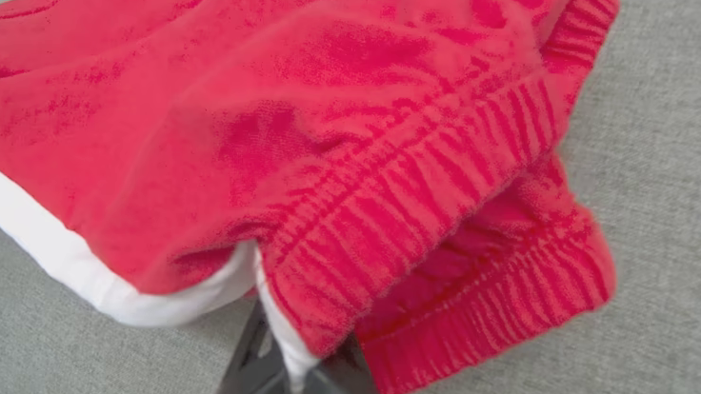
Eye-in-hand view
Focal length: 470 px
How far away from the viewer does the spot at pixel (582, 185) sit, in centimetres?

Roughly 14.9 centimetres

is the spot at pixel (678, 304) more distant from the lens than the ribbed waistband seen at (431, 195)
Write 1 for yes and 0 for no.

1

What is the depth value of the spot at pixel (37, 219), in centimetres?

Roughly 15.2 centimetres

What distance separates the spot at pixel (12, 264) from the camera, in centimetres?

Roughly 21.3 centimetres

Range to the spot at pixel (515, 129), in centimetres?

Roughly 9.1 centimetres

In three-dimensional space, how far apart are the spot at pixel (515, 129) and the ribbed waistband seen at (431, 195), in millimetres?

Roughly 21 millimetres

